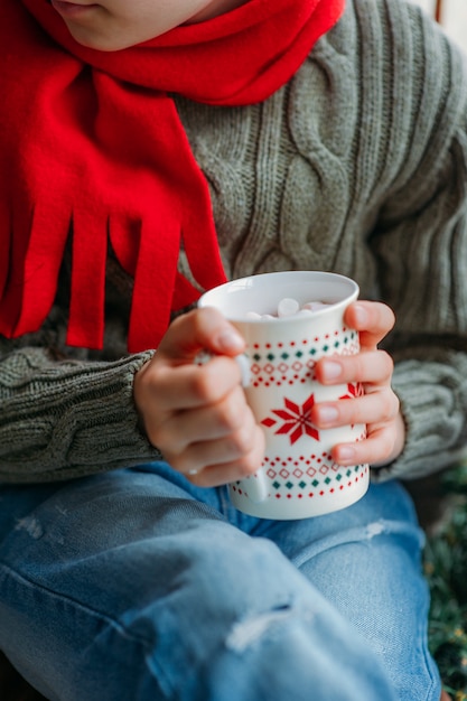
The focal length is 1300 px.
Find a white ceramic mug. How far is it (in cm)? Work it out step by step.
Position in the image: (292, 392)
Edges: (283, 273), (304, 517)
Apparent size = √((304 − 283)² + (517 − 273)²) = 245 px
Actual size ≈ 12.3 cm
Depth = focal length × actual size ÷ apparent size = 1300 × 12.3 ÷ 245 = 65.3 cm
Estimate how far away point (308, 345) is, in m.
0.626
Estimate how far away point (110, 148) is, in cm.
79.8
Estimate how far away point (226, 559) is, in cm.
64.1
